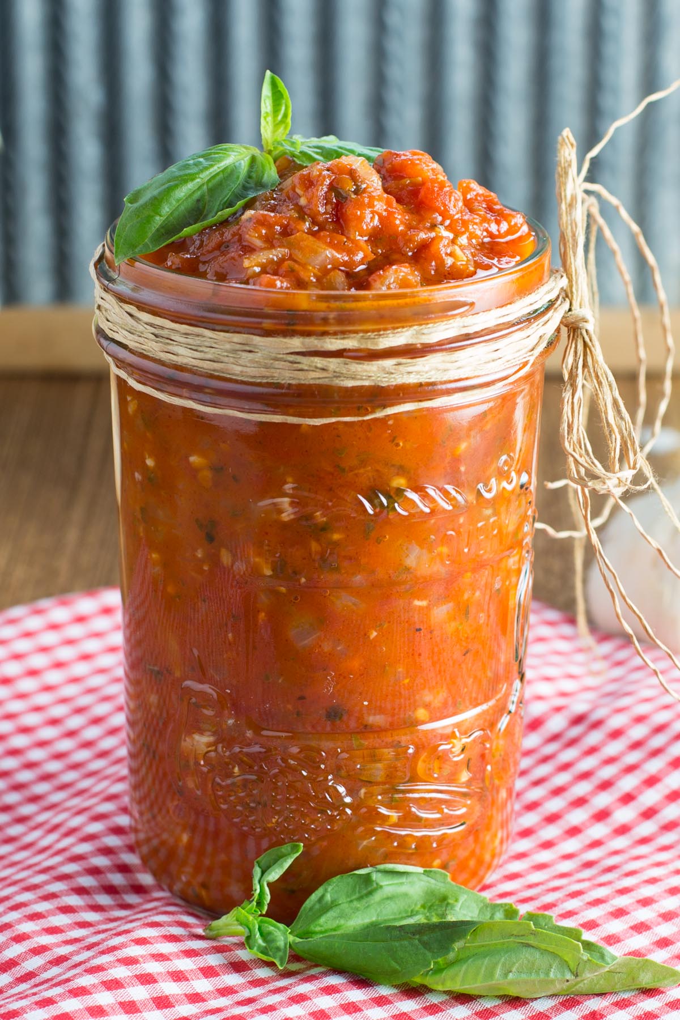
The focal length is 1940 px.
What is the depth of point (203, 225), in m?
0.36
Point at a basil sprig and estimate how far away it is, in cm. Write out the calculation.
Pixel: (220, 178)
Endpoints: (114, 239), (335, 136)
Size in pixels = √((335 - 114)² + (239 - 136)²) = 244 px
Actual size ≈ 4.7 cm
Distance = focal length · actual size / size in pixels = 1940 · 4.7 / 244 = 37.4 cm
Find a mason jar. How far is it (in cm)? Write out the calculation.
Pixel: (324, 586)
Endpoints: (289, 917), (340, 295)
Size in pixels = √((340 - 289)² + (917 - 295)²) = 624 px
Actual size ≈ 12.3 cm
Distance = focal length · actual size / size in pixels = 1940 · 12.3 / 624 = 38.2 cm
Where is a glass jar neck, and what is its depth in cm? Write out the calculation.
Pixel: (315, 304)
Endpoints: (110, 292), (548, 276)
Size in pixels = √((548 - 110)² + (292 - 276)²) = 438 px
Actual size ≈ 8.0 cm
Distance = focal length · actual size / size in pixels = 1940 · 8.0 / 438 = 35.4 cm
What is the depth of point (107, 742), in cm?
49.2
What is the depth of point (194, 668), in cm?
39.1
